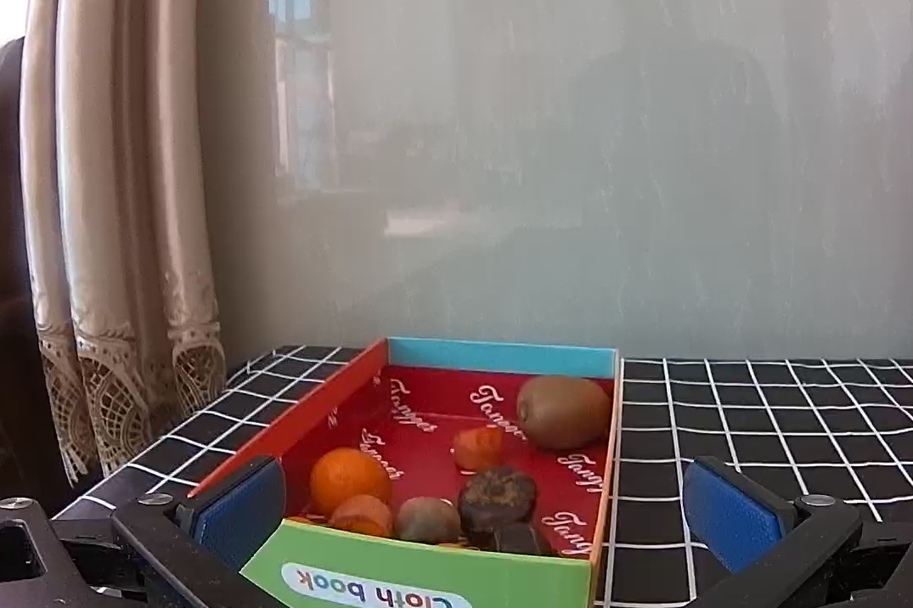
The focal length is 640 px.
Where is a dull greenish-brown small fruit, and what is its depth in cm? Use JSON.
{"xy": [428, 518], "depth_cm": 28.2}
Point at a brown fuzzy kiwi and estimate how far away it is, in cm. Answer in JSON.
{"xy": [560, 408], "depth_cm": 38.7}
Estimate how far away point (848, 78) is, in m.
0.52
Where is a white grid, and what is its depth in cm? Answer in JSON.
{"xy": [868, 445], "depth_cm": 38.1}
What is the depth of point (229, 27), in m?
0.63
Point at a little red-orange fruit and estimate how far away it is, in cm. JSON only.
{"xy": [477, 445], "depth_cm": 37.3}
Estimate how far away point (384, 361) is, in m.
0.45
